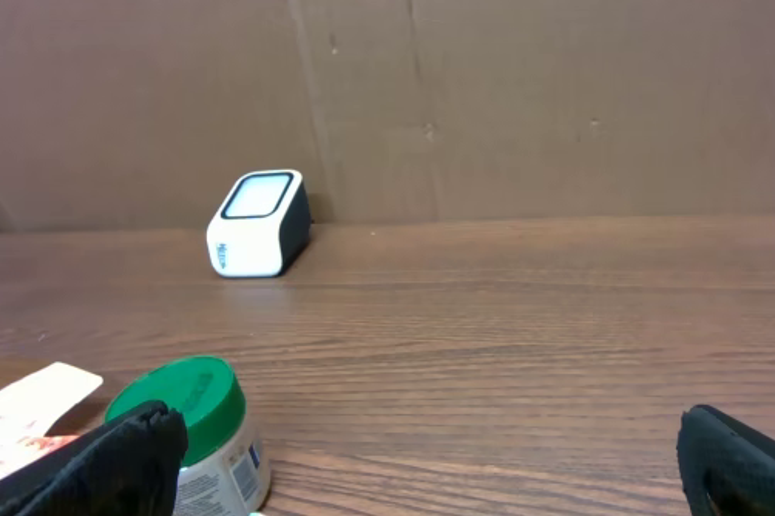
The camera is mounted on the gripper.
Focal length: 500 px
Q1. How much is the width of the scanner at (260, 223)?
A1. roughly 117 millimetres

